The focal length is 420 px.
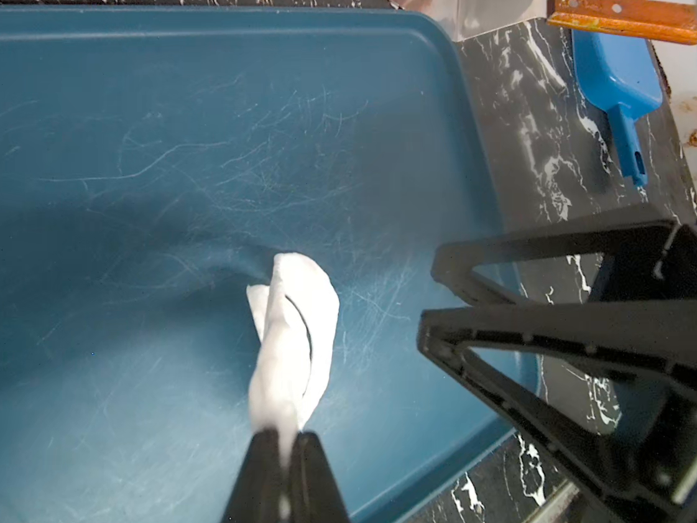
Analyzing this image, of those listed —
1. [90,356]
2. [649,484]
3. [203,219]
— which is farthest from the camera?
[203,219]

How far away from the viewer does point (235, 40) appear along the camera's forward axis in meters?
0.21

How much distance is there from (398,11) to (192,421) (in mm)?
259

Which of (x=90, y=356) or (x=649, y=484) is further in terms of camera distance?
(x=90, y=356)

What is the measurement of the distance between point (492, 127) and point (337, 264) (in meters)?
0.18

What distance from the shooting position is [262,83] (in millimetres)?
218

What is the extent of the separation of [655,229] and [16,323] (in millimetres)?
247

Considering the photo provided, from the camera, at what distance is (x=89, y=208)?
0.546ft

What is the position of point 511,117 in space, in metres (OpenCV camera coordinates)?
(0.128, -0.111, 0.350)

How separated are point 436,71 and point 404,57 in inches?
1.17

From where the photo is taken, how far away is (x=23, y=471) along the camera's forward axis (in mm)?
151

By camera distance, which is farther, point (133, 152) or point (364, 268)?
point (364, 268)

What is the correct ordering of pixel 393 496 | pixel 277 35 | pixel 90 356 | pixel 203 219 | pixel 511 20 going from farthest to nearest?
1. pixel 511 20
2. pixel 393 496
3. pixel 277 35
4. pixel 203 219
5. pixel 90 356

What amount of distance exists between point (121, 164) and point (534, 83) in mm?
343

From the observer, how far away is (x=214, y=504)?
19.2 centimetres

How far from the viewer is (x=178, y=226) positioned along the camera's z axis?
0.19 m

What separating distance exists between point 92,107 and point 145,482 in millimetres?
155

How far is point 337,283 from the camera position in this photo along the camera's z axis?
0.23m

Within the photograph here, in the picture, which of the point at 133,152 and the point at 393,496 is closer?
the point at 133,152

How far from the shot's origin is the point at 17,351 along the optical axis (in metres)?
0.15

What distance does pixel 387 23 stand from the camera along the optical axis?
0.27m

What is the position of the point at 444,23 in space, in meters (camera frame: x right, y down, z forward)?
(0.070, -0.169, 0.313)

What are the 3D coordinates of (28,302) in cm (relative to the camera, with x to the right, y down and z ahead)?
(-12.8, 1.6, 15.3)
